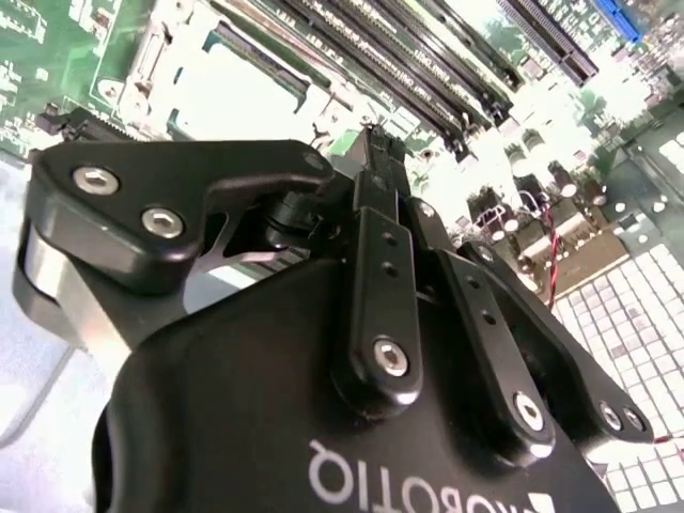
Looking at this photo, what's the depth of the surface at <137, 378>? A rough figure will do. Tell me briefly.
6 centimeters or so.
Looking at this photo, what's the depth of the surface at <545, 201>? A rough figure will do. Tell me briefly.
19 centimeters or so.
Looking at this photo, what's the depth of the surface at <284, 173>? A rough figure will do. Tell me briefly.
11 centimeters or so.
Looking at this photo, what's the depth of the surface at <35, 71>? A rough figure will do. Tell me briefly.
17 centimeters or so.
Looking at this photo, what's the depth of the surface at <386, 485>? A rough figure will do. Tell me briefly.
6 centimeters or so.
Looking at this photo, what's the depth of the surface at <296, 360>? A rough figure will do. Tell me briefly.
7 centimeters or so.
